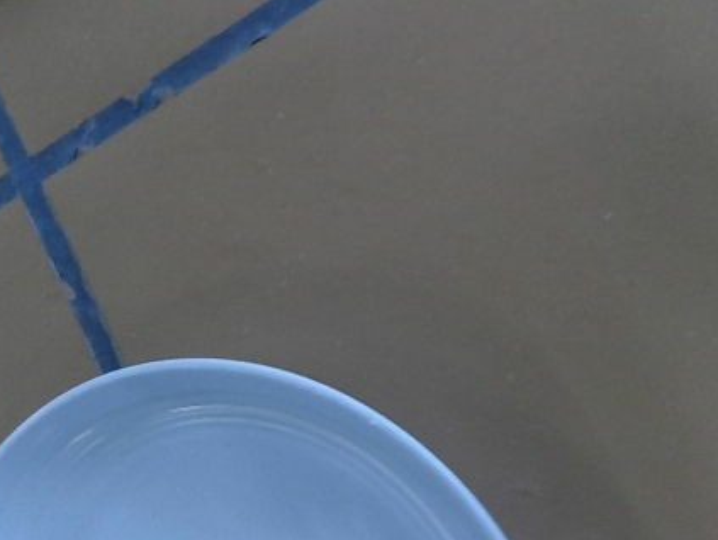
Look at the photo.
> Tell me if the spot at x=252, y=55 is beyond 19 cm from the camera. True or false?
True.
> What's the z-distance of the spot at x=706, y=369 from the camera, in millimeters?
225 mm.
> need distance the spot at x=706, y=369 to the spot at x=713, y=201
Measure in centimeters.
4.6 cm.
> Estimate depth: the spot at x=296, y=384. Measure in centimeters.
22.2 cm.
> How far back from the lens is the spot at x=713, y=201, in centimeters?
22.4 cm.
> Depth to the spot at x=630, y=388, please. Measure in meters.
0.229 m.
